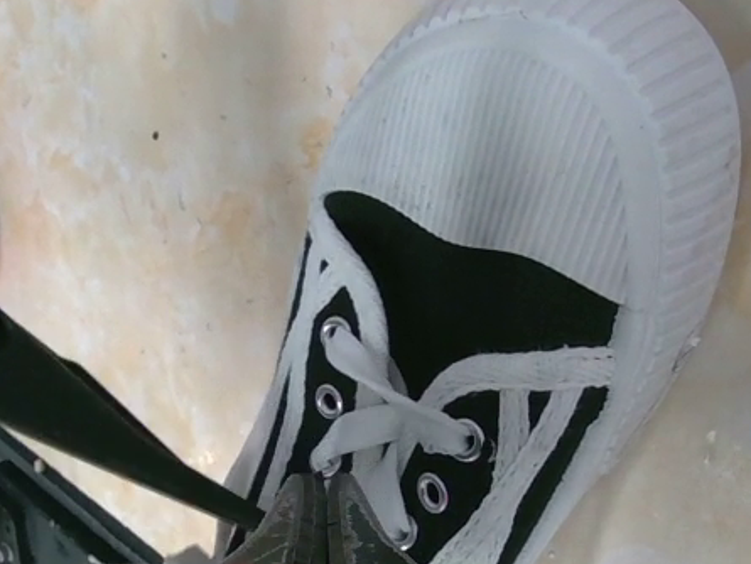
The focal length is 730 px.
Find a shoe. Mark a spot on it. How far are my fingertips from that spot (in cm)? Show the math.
Where the fingertips would meet: at (325, 489), depth ≈ 14.9 cm
Shoe: at (525, 196), depth ≈ 12.9 cm
Forward = object depth - fingertip depth = 12.9 - 14.9 = -2.0 cm
Right of the fingertips ≈ 3.6 cm
Down from the fingertips ≈ -5.4 cm
Straight-line distance = sqrt(forward^2 + right^2 + down^2) = sqrt((-2.0)^2 + 3.6^2 + (-5.4)^2) = 6.8 cm
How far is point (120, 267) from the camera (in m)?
0.309
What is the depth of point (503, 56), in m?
0.126
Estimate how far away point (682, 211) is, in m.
0.124
